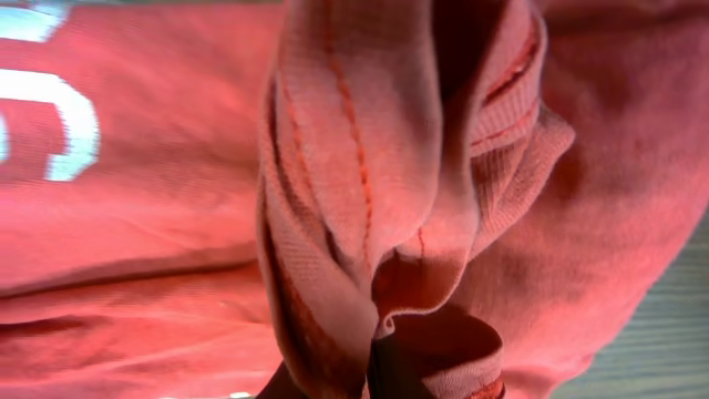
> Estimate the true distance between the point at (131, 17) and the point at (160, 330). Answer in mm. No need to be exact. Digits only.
104
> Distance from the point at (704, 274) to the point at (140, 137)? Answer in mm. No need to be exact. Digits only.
250
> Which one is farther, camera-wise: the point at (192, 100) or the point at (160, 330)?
point at (160, 330)
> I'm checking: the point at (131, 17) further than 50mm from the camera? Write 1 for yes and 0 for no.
1
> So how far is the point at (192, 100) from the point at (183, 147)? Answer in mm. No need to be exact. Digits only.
14
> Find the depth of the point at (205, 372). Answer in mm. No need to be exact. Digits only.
150
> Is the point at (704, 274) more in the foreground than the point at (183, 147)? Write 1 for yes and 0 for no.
0
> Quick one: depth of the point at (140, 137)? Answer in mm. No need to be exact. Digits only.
101
